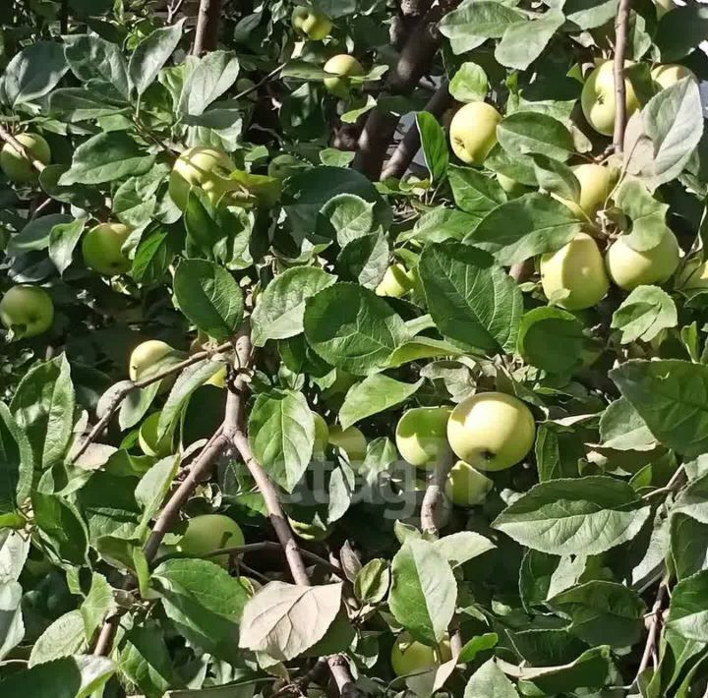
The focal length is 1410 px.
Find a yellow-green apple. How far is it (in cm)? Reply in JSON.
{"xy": [491, 431], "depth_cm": 79.1}
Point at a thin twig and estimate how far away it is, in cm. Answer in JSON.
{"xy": [139, 386], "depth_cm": 90.8}
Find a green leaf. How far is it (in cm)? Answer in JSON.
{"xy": [575, 515], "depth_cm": 76.2}
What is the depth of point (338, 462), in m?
0.89
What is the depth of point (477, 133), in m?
0.96
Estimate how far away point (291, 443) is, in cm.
82.2
